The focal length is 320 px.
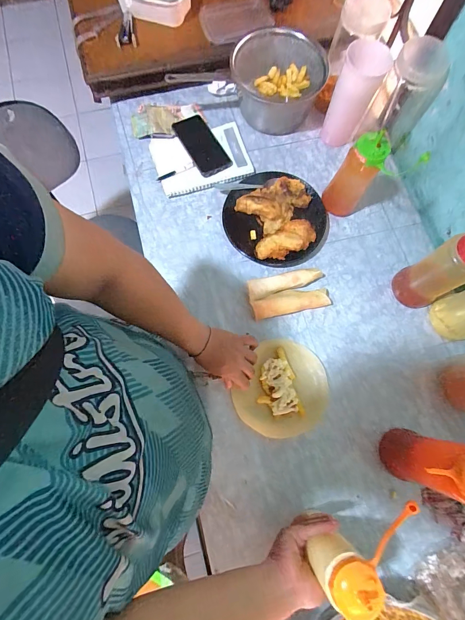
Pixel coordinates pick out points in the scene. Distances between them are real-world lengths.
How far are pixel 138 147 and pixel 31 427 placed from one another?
72.1cm

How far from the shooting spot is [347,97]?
2.168ft

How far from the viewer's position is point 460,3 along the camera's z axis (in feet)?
1.777

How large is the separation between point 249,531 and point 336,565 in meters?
0.222

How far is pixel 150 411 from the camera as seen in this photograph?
0.301 metres

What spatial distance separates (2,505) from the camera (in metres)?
0.159

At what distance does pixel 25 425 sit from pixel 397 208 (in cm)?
80.7

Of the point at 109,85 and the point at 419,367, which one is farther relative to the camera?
the point at 109,85

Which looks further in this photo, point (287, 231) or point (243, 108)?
point (243, 108)

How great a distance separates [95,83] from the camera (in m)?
0.731

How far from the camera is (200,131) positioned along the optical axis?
2.478 feet

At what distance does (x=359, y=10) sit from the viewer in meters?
0.617

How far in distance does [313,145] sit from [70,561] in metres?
0.837

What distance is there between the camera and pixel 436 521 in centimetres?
57.9

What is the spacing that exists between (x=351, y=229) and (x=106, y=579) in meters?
0.708

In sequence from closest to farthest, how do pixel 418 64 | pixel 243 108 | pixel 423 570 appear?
1. pixel 423 570
2. pixel 418 64
3. pixel 243 108

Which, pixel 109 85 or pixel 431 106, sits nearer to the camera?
pixel 431 106

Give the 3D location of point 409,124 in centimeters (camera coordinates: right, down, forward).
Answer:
(38.7, -40.5, 70.1)

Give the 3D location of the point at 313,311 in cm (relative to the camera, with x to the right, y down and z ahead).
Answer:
(16.7, 0.3, 66.5)

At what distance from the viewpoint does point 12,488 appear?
0.166m

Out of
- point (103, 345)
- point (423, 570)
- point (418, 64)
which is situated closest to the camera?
point (103, 345)

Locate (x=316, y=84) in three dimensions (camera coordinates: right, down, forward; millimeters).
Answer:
(181, -489, 695)

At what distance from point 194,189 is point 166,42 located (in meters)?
0.388
